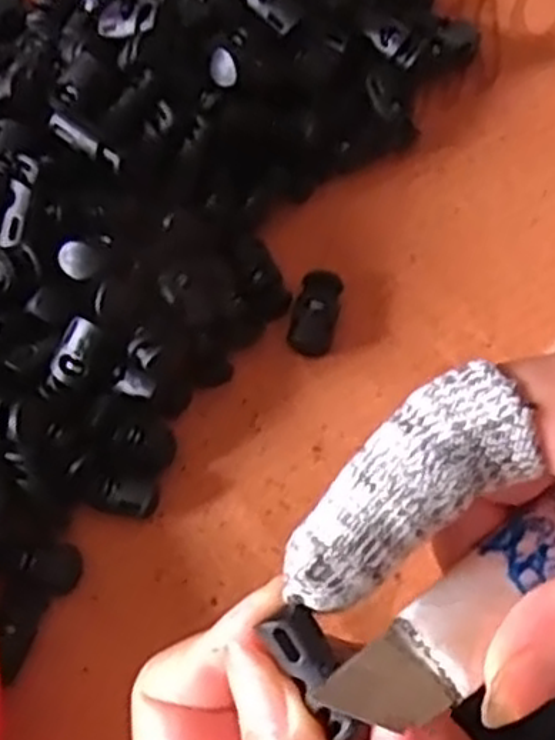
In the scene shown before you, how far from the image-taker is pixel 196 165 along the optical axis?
0.30 meters

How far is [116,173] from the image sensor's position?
285mm

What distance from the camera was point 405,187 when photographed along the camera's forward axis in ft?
1.09

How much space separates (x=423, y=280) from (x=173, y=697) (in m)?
0.18

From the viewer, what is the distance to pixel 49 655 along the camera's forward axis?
0.832 ft

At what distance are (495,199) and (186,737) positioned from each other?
0.23 meters

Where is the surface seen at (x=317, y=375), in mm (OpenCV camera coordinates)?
(13, 2, 297)

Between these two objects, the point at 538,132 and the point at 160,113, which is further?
the point at 538,132

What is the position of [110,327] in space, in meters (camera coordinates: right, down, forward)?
(-0.048, -0.012, 0.272)

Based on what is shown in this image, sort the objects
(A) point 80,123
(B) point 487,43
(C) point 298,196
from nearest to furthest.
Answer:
(A) point 80,123 < (C) point 298,196 < (B) point 487,43

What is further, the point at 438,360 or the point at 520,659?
the point at 438,360

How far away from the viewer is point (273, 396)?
0.965ft

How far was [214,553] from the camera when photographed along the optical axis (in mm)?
268

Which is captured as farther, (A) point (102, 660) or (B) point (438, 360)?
(B) point (438, 360)

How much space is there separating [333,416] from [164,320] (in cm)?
5.9

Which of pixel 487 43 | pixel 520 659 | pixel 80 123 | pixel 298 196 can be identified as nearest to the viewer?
pixel 520 659

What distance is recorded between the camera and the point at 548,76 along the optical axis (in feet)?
1.16

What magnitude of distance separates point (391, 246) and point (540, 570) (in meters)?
0.17

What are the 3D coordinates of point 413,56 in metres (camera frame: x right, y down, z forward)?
(0.048, -0.109, 0.338)

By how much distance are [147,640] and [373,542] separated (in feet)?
0.40

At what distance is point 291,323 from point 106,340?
0.06m

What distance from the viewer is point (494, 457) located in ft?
0.52

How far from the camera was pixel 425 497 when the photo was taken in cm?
16.0
